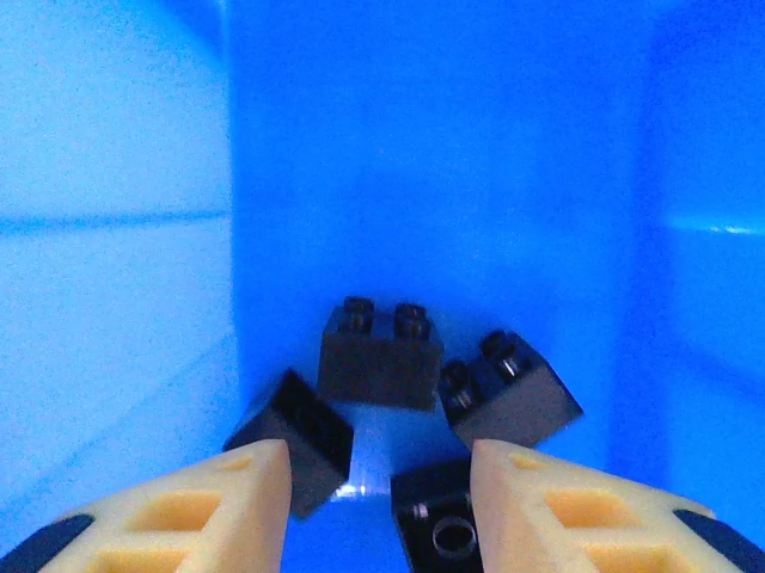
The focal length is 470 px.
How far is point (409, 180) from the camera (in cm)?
14.4
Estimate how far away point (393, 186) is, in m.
0.145
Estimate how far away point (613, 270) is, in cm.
14.7
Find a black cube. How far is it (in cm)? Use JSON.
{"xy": [506, 396], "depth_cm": 12.6}
